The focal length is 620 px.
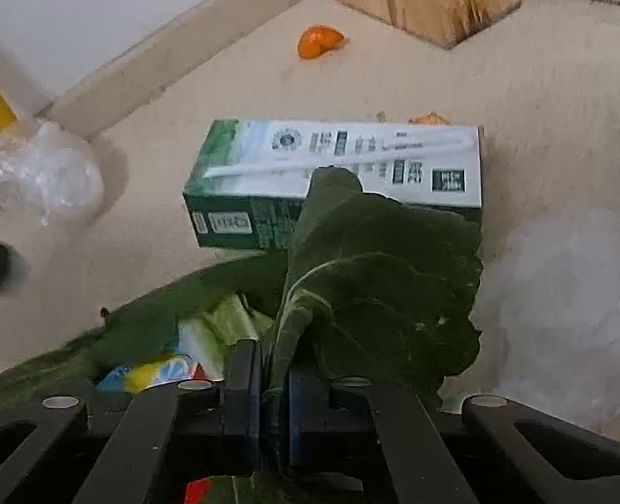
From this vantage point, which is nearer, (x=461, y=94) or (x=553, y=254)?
(x=553, y=254)

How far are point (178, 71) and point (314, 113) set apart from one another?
0.524ft

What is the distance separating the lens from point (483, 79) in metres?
0.361

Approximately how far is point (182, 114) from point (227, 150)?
0.184 m

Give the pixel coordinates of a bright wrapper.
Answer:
[148, 371]

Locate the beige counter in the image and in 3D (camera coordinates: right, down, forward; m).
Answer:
(148, 116), at (-0.127, -0.105, 0.466)

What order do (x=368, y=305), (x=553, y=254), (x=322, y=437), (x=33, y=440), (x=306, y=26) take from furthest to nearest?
(x=306, y=26) → (x=553, y=254) → (x=368, y=305) → (x=322, y=437) → (x=33, y=440)

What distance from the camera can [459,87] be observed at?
1.189 ft

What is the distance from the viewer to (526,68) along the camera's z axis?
0.353 meters

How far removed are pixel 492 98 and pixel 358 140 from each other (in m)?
0.115

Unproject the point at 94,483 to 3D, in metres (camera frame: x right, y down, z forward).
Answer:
(-0.025, 0.028, 0.066)

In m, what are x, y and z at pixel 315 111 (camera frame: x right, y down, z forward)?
(0.004, -0.090, 0.394)

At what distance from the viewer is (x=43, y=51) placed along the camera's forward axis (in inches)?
16.89

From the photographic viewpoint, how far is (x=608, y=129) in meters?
0.296

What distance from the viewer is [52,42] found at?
430 mm

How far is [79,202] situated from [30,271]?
5.8 centimetres

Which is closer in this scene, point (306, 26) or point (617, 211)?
point (617, 211)

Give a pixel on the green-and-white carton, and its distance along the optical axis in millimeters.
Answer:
(256, 148), 282 millimeters

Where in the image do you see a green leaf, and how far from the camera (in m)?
[380,282], 0.156 m

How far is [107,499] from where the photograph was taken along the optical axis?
0.208ft

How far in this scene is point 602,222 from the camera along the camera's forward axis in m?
0.259
